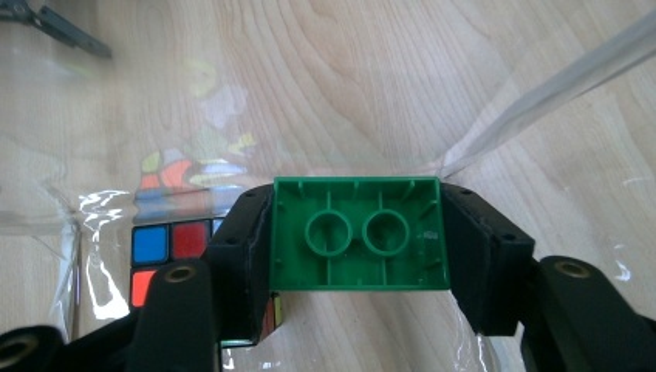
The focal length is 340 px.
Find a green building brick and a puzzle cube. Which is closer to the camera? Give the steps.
Green building brick: at (359, 233), depth ≈ 9.8 cm
Puzzle cube: at (166, 251), depth ≈ 14.6 cm
Comparison: 9.8 < 14.6
Closer to the camera: green building brick
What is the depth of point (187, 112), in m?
0.228
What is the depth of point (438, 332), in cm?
18.6
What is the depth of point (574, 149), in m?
0.209
